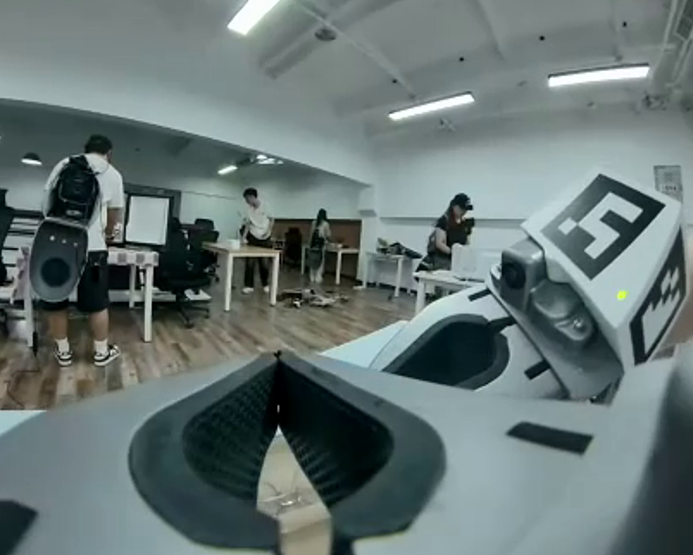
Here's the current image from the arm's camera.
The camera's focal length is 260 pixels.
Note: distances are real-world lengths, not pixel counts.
Straight-line distance, the spot at <347, 57> to the spot at <478, 202>: 9.9 ft.
The estimated distance from the spot at <80, 57> to the spot at <131, 92> is 2.4 ft.
Going straight from the spot at <124, 26> to the spot at <102, 388> covers 11.8 ft.
The additional distance from the camera to the spot at <124, 26>, beyond the spot at <80, 57>, is 0.7 ft.
The camera sees the spot at <347, 57> at a depth of 9.0 ft.
The depth of the spot at <157, 21> is 5.1 ft.
Between the spot at <131, 92> and the spot at <102, 388>, the lens is nearest to the spot at <102, 388>.
